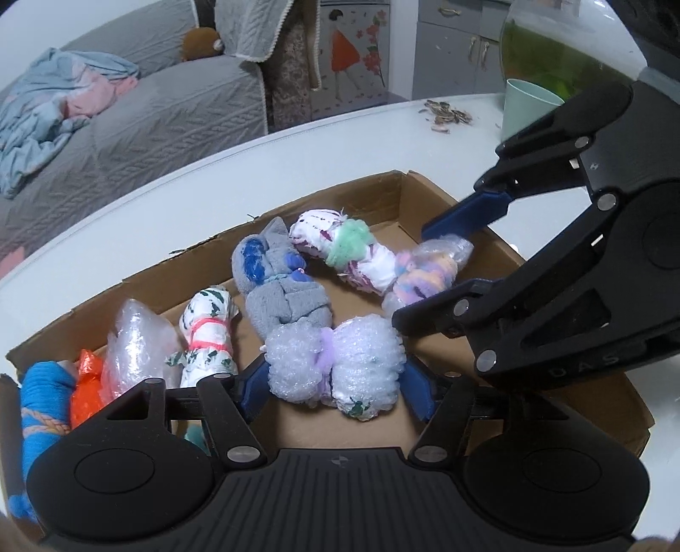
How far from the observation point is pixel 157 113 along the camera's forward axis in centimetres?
71.1

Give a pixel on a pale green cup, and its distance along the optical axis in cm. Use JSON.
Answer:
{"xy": [527, 106], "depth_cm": 26.0}

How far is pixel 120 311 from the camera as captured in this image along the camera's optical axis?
14.7 cm

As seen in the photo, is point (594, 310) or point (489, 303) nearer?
point (594, 310)

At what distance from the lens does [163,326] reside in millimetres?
150

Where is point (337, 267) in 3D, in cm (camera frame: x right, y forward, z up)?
(-0.2, 17.9, 1.1)

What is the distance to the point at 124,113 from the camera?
692 mm

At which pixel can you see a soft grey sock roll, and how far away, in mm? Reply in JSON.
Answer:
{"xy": [289, 297], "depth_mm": 158}

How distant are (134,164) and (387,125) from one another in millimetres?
813

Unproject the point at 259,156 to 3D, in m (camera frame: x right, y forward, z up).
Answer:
(-0.085, 0.308, 0.139)

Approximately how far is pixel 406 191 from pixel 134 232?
23.9cm

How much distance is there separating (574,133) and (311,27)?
1066mm

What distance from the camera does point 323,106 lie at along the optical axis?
124.2cm

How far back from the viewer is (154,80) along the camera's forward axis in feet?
2.760

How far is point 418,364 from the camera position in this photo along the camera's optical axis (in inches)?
5.07

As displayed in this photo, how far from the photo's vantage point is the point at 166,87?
75.9 centimetres

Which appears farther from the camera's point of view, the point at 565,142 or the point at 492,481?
the point at 565,142

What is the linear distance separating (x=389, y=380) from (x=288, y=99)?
110.2cm
